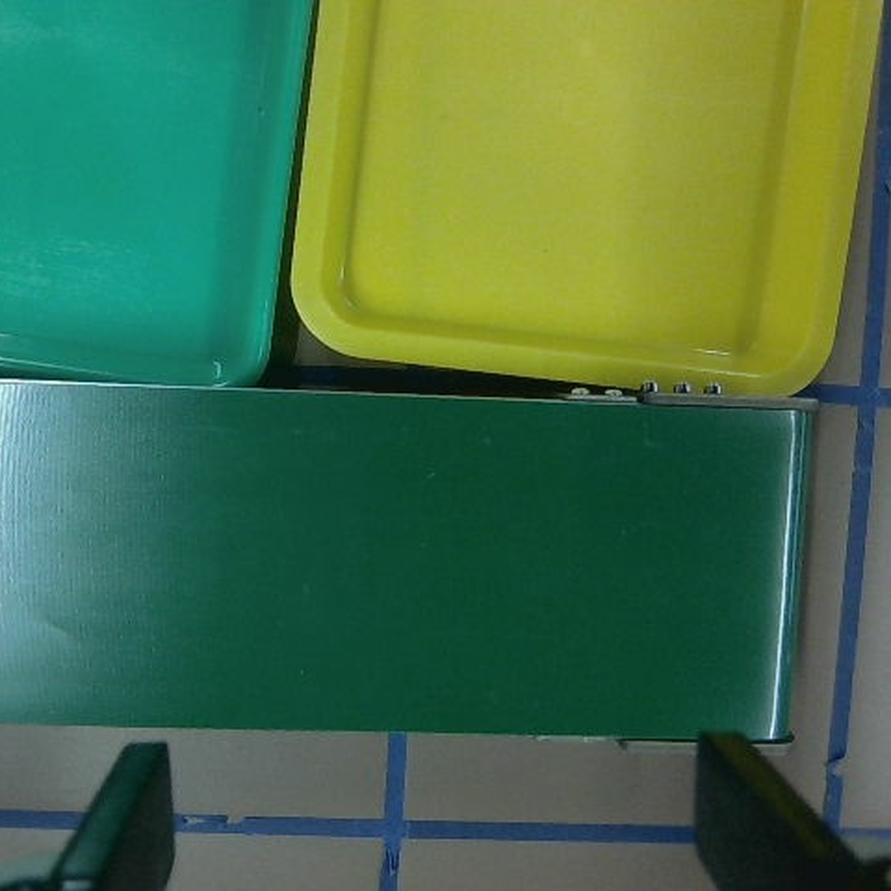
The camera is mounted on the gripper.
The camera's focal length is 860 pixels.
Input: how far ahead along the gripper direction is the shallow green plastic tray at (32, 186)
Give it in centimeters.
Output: 28 cm
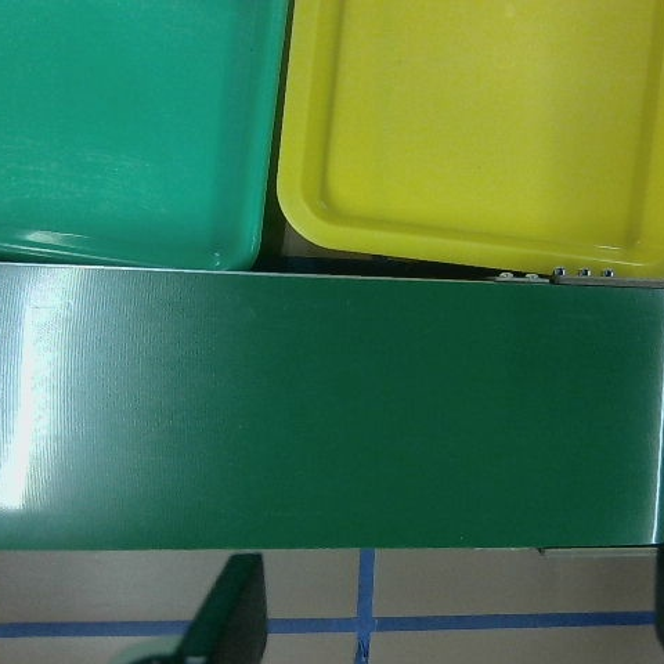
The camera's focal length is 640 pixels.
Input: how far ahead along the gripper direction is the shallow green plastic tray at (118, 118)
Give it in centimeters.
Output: 25 cm
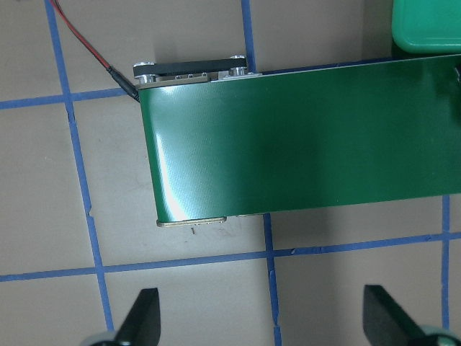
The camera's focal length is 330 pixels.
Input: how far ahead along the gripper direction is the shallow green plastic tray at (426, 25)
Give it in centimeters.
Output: 27 cm
